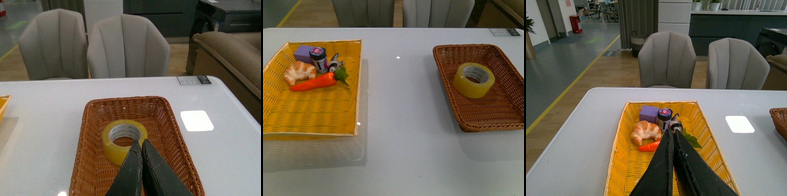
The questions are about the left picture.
Can you tell how far point (32, 31) is from the camera? [centimetres]
131.5 cm.
What is the depth separation between the brown basket at pixel (89, 178) and point (211, 53), the farther of the two? [centimetres]
100.5 cm.
From the camera, how far is point (113, 138)? [centimetres]
52.3 cm.
